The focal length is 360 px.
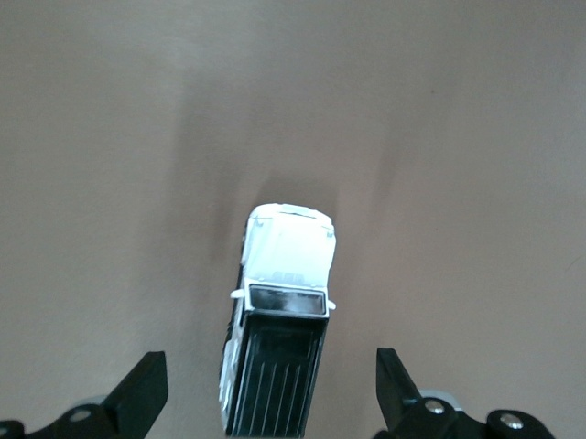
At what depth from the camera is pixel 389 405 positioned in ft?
0.416

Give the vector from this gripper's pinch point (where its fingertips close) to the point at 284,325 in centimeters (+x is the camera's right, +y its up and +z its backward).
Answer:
(0.5, 1.1, -1.5)

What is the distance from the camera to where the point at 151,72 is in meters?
0.188

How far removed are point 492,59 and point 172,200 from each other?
21.7 cm

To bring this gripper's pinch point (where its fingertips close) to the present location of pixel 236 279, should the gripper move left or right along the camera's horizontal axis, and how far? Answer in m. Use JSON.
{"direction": "left", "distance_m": 0.026}

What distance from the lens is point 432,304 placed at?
0.808 feet

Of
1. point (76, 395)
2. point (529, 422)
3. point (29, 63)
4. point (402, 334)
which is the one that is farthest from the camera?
point (402, 334)

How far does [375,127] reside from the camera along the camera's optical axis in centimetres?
21.7

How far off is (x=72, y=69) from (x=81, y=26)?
2.2cm

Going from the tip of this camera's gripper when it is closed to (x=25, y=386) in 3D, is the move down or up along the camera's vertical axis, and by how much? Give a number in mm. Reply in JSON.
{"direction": "down", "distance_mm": 31}

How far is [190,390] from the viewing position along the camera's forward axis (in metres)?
0.223

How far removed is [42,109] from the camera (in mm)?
181

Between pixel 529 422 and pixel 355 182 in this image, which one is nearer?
pixel 529 422

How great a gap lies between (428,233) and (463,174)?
4.5 centimetres

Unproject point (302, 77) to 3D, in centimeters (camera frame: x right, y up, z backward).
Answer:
(0.4, 8.4, -20.4)

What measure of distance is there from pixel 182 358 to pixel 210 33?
0.622 ft

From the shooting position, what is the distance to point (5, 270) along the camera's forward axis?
7.49 inches

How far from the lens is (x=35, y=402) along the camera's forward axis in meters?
0.205

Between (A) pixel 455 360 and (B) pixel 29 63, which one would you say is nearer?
(B) pixel 29 63

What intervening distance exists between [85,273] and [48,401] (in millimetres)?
81

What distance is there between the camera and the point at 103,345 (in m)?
0.207

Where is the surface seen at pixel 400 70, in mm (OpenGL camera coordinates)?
(63, 93, -214)

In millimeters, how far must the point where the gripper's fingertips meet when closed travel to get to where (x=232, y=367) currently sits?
37

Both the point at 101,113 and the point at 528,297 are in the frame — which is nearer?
the point at 101,113

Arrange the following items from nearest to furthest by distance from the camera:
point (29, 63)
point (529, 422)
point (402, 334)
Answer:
1. point (529, 422)
2. point (29, 63)
3. point (402, 334)

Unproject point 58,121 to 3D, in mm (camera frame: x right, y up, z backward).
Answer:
(-124, 53, -183)

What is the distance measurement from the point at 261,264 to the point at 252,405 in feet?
0.238
